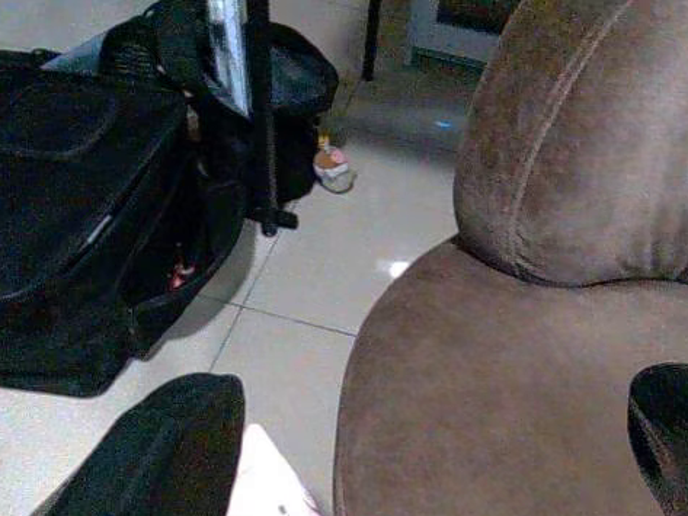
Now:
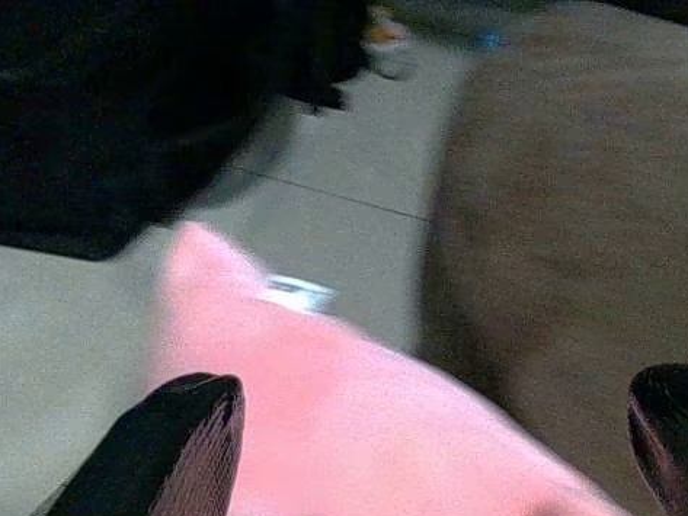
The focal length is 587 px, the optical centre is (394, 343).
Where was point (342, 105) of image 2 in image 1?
[293, 224]
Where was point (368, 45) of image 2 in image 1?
[315, 168]
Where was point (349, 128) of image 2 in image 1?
[300, 247]
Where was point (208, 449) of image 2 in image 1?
on the gripper
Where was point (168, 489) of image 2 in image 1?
on the gripper
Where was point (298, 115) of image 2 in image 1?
[255, 236]
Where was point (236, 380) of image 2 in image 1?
on the gripper
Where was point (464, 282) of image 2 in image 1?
out of view
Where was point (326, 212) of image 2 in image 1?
[281, 335]
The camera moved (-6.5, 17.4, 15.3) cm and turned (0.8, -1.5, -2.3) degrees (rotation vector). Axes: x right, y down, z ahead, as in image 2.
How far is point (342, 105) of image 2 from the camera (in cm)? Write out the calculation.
Same point in image 1: (293, 224)
Lens distortion: small
Without the rotation = (293, 224) rotated by (-0.8, 1.5, 2.3) degrees = (314, 229)
Shift in y = 229 - 105 = 124 px
Pixels from centre = 229 - 343 = -114 px
Depth = (focal length · move down - pixels from centre · move ahead) / shift = (587 · 17.4 - (-114) · 15.3) / 124 = (10213.8 - (-1744.2)) / 124 = 11958 / 124 = 96.4 cm
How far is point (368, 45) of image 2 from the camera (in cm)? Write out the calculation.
Same point in image 1: (315, 168)
Lens distortion: small
Without the rotation = (315, 168) rotated by (-0.8, 1.5, 2.3) degrees = (338, 175)
Shift in y = 175 - 45 = 130 px
Pixels from centre = 175 - 343 = -168 px
Depth = (focal length · move down - pixels from centre · move ahead) / shift = (587 · 17.4 - (-168) · 15.3) / 130 = (10213.8 - (-2570.4)) / 130 = 12784.2 / 130 = 98.3 cm
